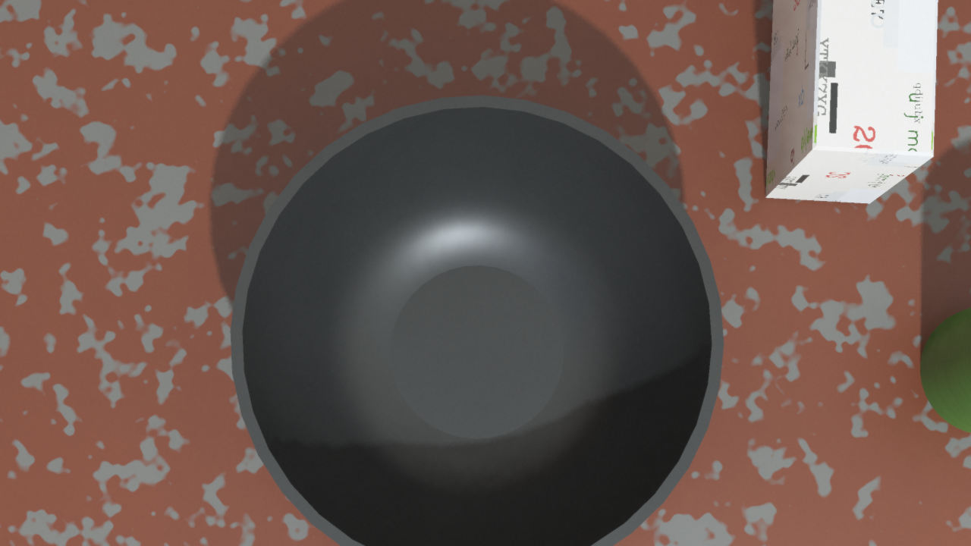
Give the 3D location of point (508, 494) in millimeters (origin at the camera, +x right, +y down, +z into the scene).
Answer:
(6, 59, 496)

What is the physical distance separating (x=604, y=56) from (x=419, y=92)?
5.3cm

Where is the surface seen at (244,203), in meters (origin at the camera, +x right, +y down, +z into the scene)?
(-0.067, -0.019, 0.516)

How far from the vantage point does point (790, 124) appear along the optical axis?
479 mm

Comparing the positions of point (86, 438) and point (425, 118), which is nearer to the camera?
point (425, 118)

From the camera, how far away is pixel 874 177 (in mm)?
477

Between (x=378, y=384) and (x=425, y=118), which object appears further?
(x=378, y=384)

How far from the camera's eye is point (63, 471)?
0.51 meters

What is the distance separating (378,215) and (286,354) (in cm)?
4.6

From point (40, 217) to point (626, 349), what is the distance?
167 mm

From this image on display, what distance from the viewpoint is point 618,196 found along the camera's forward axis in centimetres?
48.6

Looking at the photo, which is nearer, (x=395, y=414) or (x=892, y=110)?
(x=892, y=110)

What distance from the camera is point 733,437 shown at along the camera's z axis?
509mm

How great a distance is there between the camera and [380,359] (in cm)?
50.7

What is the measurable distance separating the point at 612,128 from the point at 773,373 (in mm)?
82

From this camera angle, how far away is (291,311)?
1.604ft

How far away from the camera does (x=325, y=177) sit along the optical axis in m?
0.47
